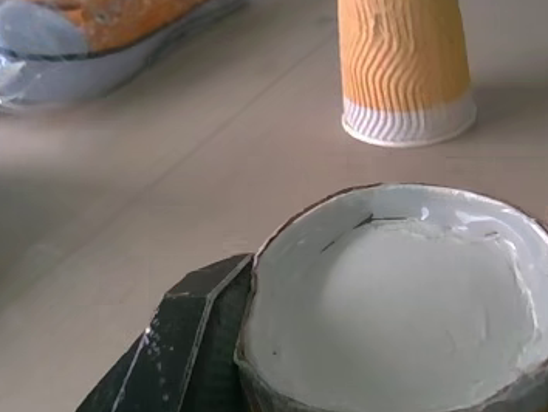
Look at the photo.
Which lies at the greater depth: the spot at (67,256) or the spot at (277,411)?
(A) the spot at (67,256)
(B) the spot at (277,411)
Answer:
(A) the spot at (67,256)
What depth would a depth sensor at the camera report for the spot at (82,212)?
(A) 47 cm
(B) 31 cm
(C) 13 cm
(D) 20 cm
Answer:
(B) 31 cm
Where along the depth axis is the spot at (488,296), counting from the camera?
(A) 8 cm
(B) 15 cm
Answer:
(A) 8 cm
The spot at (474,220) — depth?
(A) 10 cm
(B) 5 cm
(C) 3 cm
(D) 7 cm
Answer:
(A) 10 cm
